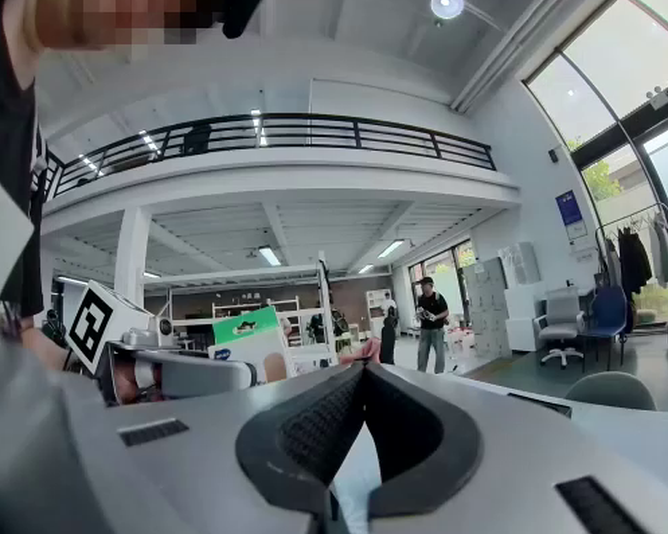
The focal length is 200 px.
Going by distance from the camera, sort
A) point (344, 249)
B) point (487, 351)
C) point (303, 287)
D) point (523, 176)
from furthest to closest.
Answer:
point (303, 287) > point (344, 249) > point (487, 351) > point (523, 176)

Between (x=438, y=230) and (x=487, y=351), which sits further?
(x=438, y=230)

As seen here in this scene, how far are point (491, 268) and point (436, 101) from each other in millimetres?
3634

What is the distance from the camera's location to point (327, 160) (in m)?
2.063

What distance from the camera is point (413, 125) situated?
2.656m

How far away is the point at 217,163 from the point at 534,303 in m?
4.374

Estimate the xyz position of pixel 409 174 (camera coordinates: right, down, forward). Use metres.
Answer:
(0.891, -1.138, 2.211)

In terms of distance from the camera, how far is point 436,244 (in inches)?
179.99

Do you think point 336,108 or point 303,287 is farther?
point 303,287

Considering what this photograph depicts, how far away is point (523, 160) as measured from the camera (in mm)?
2208

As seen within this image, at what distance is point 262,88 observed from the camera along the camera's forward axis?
3549 millimetres

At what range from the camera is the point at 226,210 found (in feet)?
9.266

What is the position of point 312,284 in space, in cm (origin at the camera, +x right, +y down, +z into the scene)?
(-63.4, 51.2, 595.7)

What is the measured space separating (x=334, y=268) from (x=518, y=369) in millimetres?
4577

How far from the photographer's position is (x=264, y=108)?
3.918 metres

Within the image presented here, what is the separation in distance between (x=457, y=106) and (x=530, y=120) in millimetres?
1614

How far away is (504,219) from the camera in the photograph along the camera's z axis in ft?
9.183

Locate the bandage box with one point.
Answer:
(250, 327)
